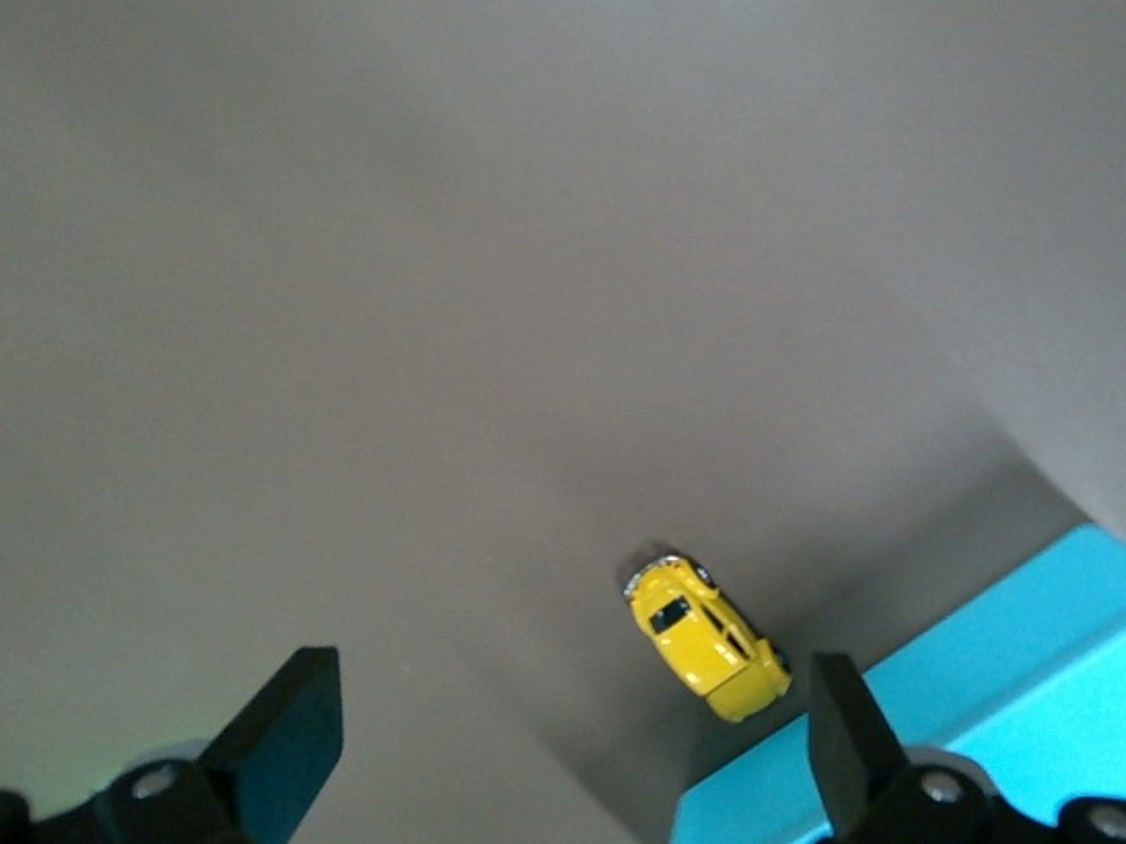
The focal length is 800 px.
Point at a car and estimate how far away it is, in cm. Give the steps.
Location: (705, 637)
Edges: (640, 570), (769, 707)
Apparent span = √((769 − 640)² + (707 − 570)²) = 188 px
Physical span ≈ 10.8 cm
Distance from the camera = focal length × physical span ÷ apparent span = 800 × 10.8 ÷ 188 = 46.0 cm
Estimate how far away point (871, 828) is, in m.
0.096
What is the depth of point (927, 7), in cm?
38.2
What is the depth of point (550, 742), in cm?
49.9
